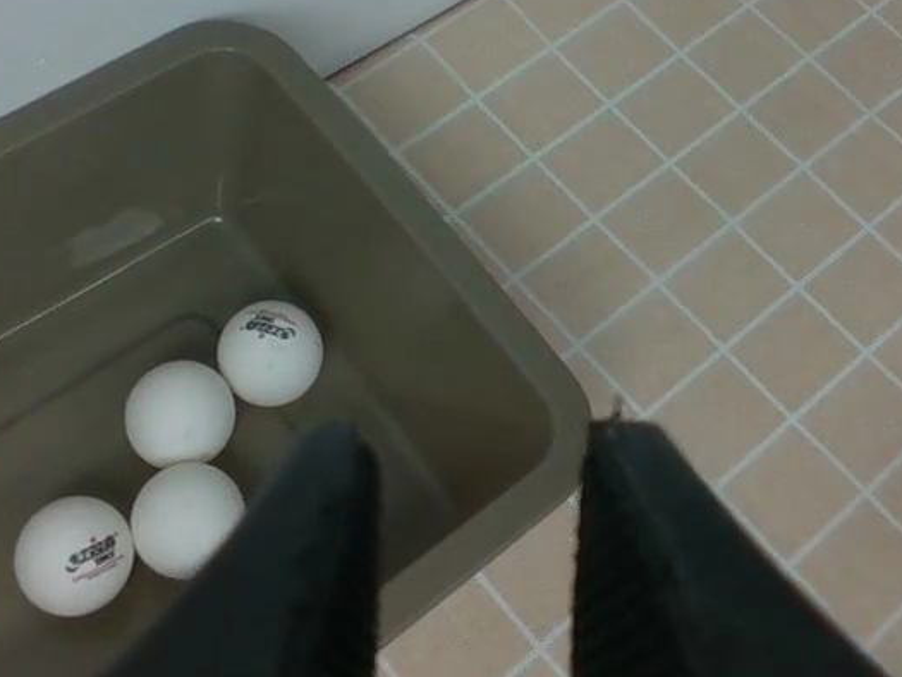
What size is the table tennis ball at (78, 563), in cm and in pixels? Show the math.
Actual size ≈ 3.8 cm
Edge pixels: (41, 511), (106, 602)
Apparent size = √((106 - 41)² + (602 - 511)²) = 112 px
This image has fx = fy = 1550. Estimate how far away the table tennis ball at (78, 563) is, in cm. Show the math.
Depth = focal length × actual size / apparent size = 1550 × 3.8 / 112 = 52.6 cm
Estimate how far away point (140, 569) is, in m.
0.563
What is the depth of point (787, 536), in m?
0.604
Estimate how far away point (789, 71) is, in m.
0.730
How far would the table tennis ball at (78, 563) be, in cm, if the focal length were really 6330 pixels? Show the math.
Depth = focal length × actual size / apparent size = 6330 × 3.8 / 112 = 214.8 cm
